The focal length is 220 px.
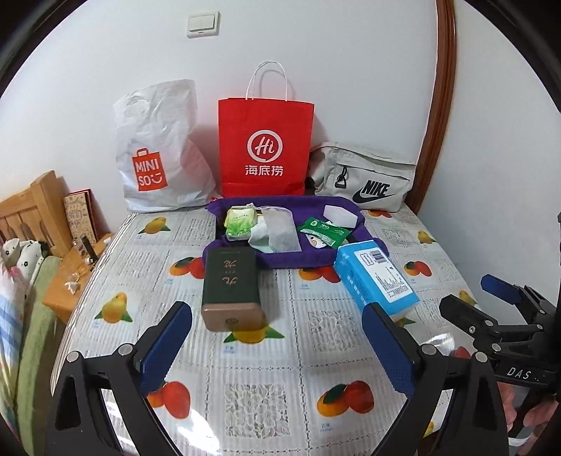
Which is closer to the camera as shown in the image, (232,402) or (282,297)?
(232,402)

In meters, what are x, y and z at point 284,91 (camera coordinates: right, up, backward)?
(0.023, 0.432, -0.499)

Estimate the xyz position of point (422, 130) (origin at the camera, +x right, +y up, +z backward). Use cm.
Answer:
(54.7, 42.5, -58.7)

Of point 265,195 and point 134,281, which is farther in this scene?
point 265,195

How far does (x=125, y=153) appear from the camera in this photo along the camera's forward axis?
0.39 metres

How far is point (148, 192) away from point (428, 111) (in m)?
0.95

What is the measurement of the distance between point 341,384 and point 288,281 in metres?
0.20

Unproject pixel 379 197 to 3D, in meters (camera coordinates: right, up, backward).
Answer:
(0.303, 0.135, -0.574)

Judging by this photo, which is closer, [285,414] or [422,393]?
[422,393]

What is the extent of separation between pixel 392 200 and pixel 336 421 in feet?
1.97

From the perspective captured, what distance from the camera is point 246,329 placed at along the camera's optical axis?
29.8cm

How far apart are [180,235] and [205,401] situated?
1.142ft

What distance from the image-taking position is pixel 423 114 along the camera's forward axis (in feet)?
1.79

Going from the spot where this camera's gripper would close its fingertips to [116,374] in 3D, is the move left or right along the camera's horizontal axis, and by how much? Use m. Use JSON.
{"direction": "left", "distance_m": 0.057}

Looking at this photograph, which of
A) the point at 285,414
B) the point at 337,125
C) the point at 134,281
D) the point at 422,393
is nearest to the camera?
the point at 422,393

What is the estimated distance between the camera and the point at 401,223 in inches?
22.74

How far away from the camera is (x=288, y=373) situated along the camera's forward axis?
255 millimetres

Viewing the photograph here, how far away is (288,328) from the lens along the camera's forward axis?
31.0cm

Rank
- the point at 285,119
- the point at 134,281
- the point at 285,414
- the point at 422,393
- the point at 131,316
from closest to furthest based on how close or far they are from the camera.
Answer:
the point at 422,393 → the point at 285,414 → the point at 131,316 → the point at 134,281 → the point at 285,119

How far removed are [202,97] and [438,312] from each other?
0.79m

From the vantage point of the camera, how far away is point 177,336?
0.09 m

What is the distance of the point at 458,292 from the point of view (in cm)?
37.8

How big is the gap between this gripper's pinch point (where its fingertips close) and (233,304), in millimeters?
152

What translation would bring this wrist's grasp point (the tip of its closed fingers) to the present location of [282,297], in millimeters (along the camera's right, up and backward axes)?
(9, -56, -224)

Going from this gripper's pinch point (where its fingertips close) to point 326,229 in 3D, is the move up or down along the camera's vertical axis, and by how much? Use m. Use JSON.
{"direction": "up", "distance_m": 0.065}

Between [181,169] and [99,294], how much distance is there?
1.038 feet

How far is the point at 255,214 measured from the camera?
432 mm
